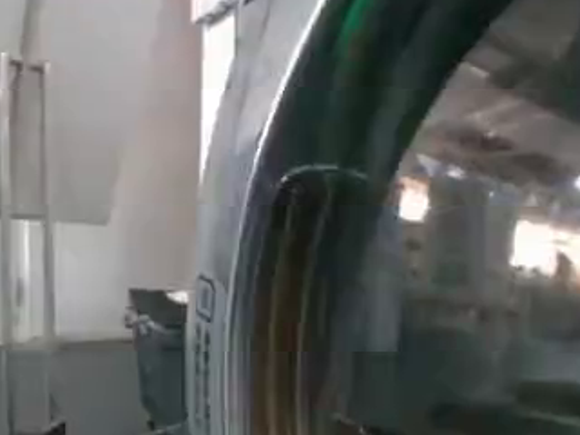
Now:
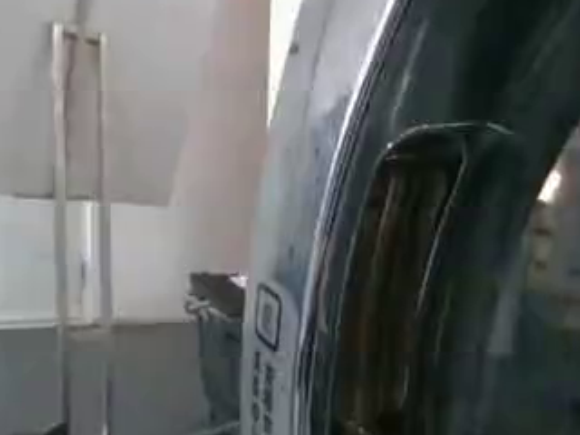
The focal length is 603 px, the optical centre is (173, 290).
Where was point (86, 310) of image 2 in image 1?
[22, 328]
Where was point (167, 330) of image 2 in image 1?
[101, 349]
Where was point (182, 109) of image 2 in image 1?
[121, 134]
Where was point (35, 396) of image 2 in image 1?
out of view
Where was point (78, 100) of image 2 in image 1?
[23, 124]
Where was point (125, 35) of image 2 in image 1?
[68, 64]
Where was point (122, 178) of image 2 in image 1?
[64, 198]
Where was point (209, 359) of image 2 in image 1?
[147, 370]
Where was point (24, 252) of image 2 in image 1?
out of view
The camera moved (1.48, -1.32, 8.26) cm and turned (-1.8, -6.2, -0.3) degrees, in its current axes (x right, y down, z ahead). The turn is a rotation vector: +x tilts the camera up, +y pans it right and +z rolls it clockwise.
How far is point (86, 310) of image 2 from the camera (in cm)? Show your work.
Match in image 1: (22, 328)
Lens distortion: small
Corrected for the turn = (22, 328) rotated by (1.8, 6.2, 0.3) degrees = (90, 308)
Parallax in x = 90 − 86 = 4 px, too small to triangulate
Estimated depth ≈ 331.1 cm
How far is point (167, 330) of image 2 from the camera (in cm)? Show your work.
Match in image 1: (101, 349)
Lens distortion: small
Corrected for the turn = (101, 349) rotated by (1.8, 6.2, 0.3) degrees = (166, 329)
Parallax in x = 166 − 167 = -1 px, too small to triangulate
Estimated depth ≈ 335.6 cm
